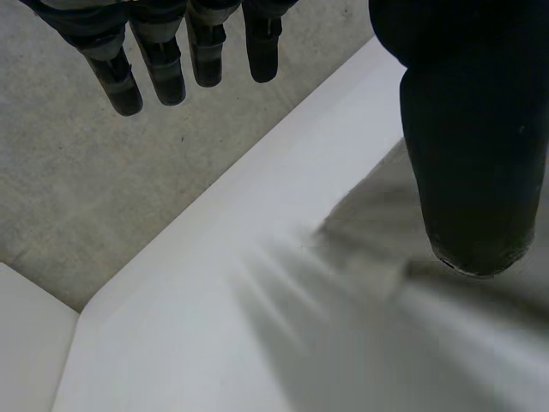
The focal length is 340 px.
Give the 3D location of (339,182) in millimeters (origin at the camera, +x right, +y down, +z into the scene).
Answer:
(64, -26, 336)

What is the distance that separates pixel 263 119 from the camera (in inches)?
26.42

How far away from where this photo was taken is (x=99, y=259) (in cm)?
61.6

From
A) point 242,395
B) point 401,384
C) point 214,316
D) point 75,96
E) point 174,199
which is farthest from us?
point 174,199

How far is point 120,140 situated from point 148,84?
108 mm

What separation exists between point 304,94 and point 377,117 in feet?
1.090

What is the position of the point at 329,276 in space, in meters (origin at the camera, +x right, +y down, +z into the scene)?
(0.040, 0.049, 0.245)

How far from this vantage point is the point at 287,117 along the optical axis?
666mm

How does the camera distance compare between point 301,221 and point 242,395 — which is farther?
point 301,221

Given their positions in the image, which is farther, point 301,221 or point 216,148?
point 216,148

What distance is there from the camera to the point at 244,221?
41.9cm

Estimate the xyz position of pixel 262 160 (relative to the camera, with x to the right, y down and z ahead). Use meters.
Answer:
(-0.022, -0.081, 0.563)

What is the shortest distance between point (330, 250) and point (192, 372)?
14.9 cm

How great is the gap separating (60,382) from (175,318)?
0.224 m

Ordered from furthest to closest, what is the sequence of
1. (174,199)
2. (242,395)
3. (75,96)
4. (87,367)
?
(174,199) → (75,96) → (87,367) → (242,395)

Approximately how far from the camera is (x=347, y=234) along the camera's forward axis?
0.266 m

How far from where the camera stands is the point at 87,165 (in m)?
0.573

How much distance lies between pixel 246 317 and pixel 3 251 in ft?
1.685

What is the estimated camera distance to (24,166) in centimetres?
53.9

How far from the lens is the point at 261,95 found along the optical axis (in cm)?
65.7

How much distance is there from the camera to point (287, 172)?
0.444 m

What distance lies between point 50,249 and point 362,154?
551mm

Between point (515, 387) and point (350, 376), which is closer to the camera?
point (515, 387)
